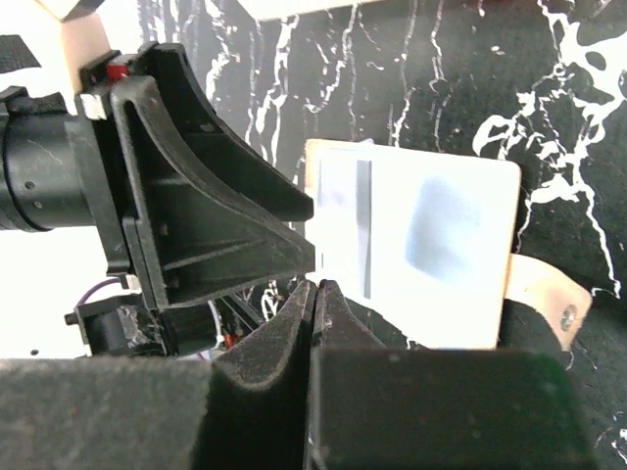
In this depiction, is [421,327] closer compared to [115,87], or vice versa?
[115,87]

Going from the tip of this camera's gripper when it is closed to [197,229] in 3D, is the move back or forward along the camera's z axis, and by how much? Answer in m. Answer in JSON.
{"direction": "forward", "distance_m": 0.045}

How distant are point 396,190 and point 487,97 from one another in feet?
0.217

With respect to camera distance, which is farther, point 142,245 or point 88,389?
point 142,245

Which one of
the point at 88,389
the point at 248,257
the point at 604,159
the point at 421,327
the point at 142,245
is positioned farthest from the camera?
the point at 421,327

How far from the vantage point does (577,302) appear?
16.6 cm

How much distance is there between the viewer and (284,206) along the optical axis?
26.2cm

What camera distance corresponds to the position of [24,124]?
18.8 centimetres

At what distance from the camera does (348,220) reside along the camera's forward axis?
26.6cm

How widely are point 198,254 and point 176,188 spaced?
1.25 inches

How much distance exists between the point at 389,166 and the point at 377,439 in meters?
0.214

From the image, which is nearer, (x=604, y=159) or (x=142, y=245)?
(x=604, y=159)

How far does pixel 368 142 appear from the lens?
25.3 centimetres

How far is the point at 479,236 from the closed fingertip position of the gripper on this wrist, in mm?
89

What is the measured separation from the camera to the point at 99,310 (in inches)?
16.30

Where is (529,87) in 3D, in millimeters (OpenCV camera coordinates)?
(90, -61, 170)

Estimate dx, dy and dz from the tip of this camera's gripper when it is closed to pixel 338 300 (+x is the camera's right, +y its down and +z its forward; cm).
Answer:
(0.6, -0.1, -3.1)

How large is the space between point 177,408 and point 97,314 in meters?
0.431

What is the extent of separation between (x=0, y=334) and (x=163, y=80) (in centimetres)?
63.3

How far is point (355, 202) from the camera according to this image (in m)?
0.259

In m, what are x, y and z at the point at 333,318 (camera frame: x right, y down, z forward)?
(0.005, 0.020, 0.102)

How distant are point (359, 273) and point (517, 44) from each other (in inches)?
5.95

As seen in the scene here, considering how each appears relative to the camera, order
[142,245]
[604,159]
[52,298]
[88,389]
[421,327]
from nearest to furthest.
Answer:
[88,389] < [604,159] < [142,245] < [421,327] < [52,298]

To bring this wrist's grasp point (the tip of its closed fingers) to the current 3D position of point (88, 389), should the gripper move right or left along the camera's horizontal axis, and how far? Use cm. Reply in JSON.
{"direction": "left", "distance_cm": 1.8}

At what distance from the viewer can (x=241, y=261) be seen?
20.8 cm

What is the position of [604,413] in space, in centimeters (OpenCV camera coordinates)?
(11.9, 7.3, 16.4)

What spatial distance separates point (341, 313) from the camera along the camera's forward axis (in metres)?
0.106
